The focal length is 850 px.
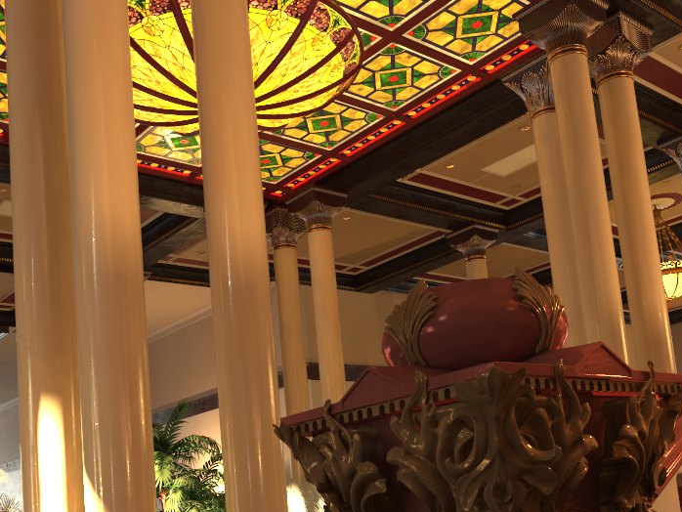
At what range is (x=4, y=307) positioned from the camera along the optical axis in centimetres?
1727

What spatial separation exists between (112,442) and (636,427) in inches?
133

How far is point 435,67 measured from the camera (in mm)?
10013

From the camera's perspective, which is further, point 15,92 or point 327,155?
point 327,155

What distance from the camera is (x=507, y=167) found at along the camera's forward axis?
13007 millimetres

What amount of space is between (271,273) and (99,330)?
1202 cm

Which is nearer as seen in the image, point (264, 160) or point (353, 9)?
point (353, 9)

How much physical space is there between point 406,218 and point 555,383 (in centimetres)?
1272

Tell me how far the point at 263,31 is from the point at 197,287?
9.96 metres

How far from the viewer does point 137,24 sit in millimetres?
8288

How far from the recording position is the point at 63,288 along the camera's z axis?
509 centimetres

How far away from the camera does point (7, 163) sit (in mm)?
10720

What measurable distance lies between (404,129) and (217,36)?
6.12 meters

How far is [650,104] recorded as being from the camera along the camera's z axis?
36.8 feet

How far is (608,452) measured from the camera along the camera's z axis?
1236 millimetres

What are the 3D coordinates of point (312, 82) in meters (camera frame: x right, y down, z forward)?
(-0.31, -1.77, 9.23)

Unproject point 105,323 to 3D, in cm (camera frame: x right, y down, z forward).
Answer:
(-118, 34, 431)

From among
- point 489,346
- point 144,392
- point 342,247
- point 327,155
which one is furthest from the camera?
point 342,247

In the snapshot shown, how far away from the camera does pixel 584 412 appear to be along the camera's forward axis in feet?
3.65

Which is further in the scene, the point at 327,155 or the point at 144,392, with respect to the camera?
the point at 327,155

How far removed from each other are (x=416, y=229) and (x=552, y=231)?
247 inches

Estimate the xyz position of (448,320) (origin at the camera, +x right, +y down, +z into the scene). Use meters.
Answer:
(0.16, 0.09, 1.23)

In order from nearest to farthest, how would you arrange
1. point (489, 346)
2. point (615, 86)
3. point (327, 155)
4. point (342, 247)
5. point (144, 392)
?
1. point (489, 346)
2. point (144, 392)
3. point (615, 86)
4. point (327, 155)
5. point (342, 247)
